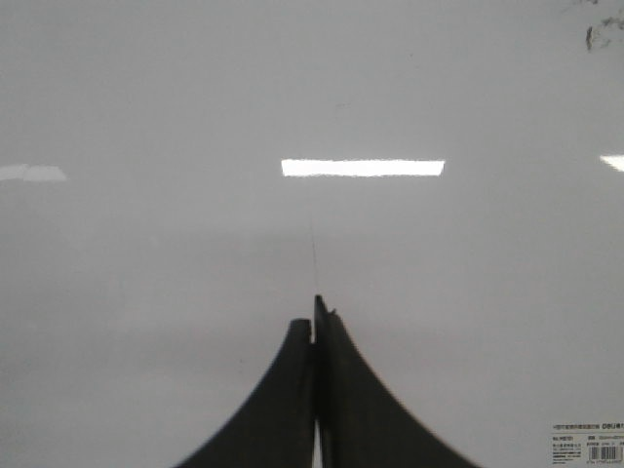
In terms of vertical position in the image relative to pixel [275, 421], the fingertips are further up.
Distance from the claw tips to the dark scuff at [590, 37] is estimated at 29.5 cm.
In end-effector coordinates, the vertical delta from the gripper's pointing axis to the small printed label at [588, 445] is 17.2 cm down.
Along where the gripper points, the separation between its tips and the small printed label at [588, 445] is 14.5 cm.
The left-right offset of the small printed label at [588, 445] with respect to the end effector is 17.6 cm to the right.
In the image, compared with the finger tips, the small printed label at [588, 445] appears lower.
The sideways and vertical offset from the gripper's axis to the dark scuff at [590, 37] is 17.2 cm to the right and 7.3 cm up.
